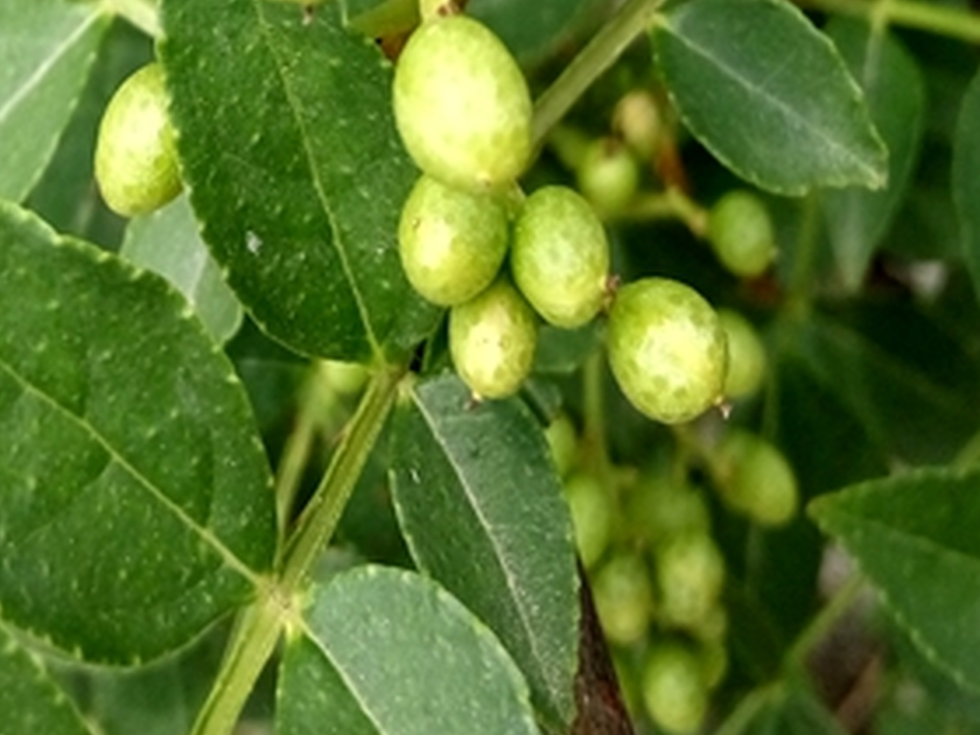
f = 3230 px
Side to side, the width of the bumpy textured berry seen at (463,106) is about 0.8 cm.
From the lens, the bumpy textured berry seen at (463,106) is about 19.2 cm away.
